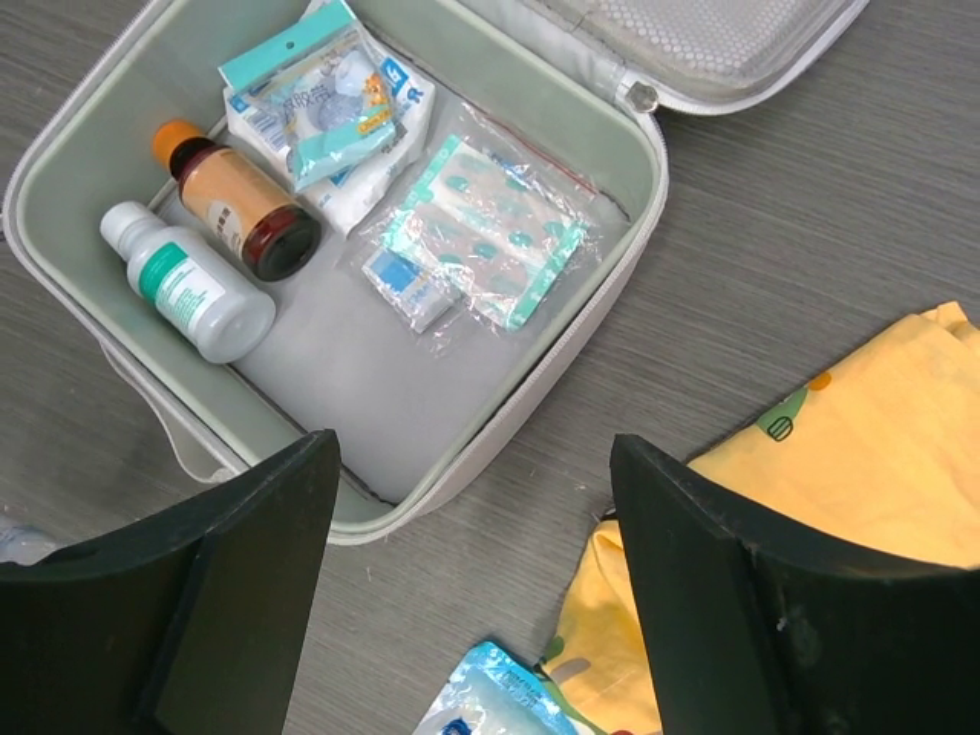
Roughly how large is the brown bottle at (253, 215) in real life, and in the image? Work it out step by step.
Actual size ≈ 10.5 cm
Endpoints: (163, 125), (302, 264)
Size in pixels = √((302 - 163)² + (264 - 125)²) = 197 px
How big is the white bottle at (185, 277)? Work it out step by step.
Actual size ≈ 10.4 cm
Endpoints: (113, 208), (255, 345)
Size in pixels = √((255 - 113)² + (345 - 208)²) = 197 px
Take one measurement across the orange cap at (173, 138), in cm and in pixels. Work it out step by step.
Actual size ≈ 2.6 cm
Endpoints: (155, 154), (191, 124)
Size in pixels = √((191 - 155)² + (154 - 124)²) = 47 px
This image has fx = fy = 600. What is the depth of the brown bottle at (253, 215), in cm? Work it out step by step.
Distance = focal length · actual size / size in pixels = 600 · 10.5 / 197 = 32.0 cm
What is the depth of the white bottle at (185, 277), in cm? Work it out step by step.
Distance = focal length · actual size / size in pixels = 600 · 10.4 / 197 = 31.7 cm
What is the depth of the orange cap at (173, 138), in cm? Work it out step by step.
Distance = focal length · actual size / size in pixels = 600 · 2.6 / 47 = 33.2 cm
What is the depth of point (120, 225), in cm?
31.8
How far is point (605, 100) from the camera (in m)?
0.26
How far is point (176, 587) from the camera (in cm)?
7.3
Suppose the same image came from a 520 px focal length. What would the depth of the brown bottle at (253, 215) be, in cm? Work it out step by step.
Distance = focal length · actual size / size in pixels = 520 · 10.5 / 197 = 27.7 cm
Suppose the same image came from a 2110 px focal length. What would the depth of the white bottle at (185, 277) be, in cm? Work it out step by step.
Distance = focal length · actual size / size in pixels = 2110 · 10.4 / 197 = 111.4 cm
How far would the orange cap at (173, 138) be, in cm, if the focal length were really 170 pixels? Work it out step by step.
Distance = focal length · actual size / size in pixels = 170 · 2.6 / 47 = 9.4 cm
